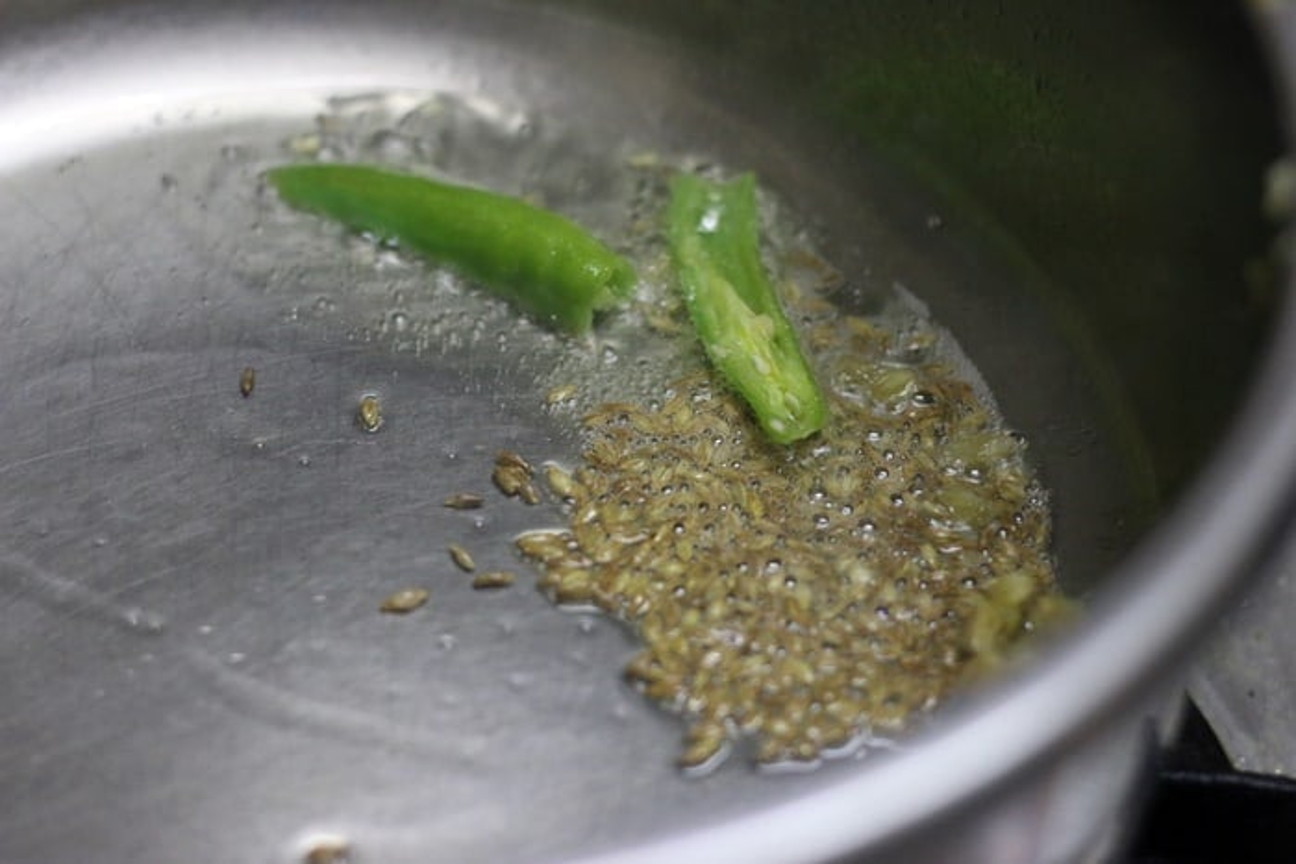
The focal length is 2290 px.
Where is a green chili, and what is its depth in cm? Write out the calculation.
Location: (471, 235)
Edges: (274, 169), (630, 291)
Apparent size = sqrt((630 - 274)^2 + (291 - 169)^2) = 376 px
True size ≈ 4.0 cm
Distance from the camera = focal length * true size / apparent size = 2290 * 4.0 / 376 = 24.4 cm
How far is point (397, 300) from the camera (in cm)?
24.3
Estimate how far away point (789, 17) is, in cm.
26.2
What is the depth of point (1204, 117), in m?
0.213
